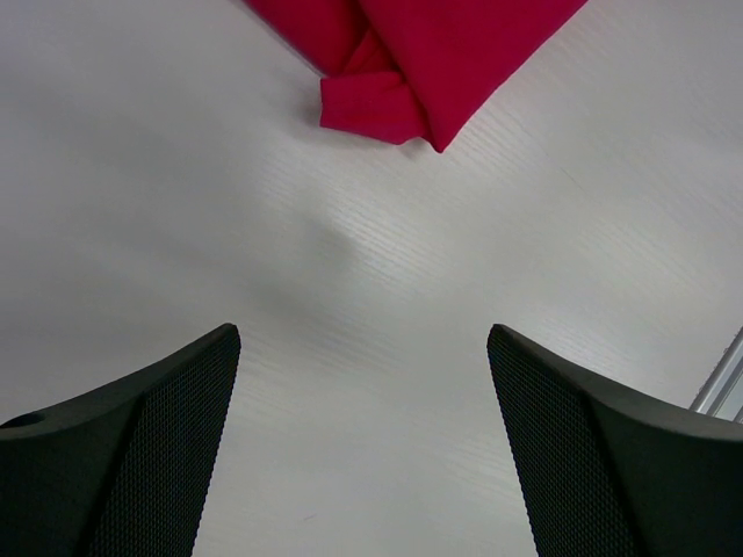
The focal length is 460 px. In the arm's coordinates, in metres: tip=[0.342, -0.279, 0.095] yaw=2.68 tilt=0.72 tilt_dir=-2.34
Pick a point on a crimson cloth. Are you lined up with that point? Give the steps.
Crimson cloth: at (411, 66)
Going straight down, the gripper lands at: (322, 287)
Offset right in the picture: about 0.032 m
Offset up in the picture: about 0.095 m
Picture right, in the arm's axes = (cos(yaw), sin(yaw)) = (cos(2.68), sin(2.68)) = (-0.895, 0.445)
Picture up, in the arm's axes = (-sin(yaw), cos(yaw)) = (-0.445, -0.895)
Move = offset right * picture right + offset up * picture up = 0.032 * (-0.895, 0.445) + 0.095 * (-0.445, -0.895) = (-0.071, -0.071) m
New position = tip + move = (0.342, -0.279) + (-0.071, -0.071) = (0.271, -0.350) m
Length of the move = sqrt((-0.071)^2 + (-0.071)^2) = 0.100 m
Lined up (within 0.02 m)? 0.100 >= 0.02, so no
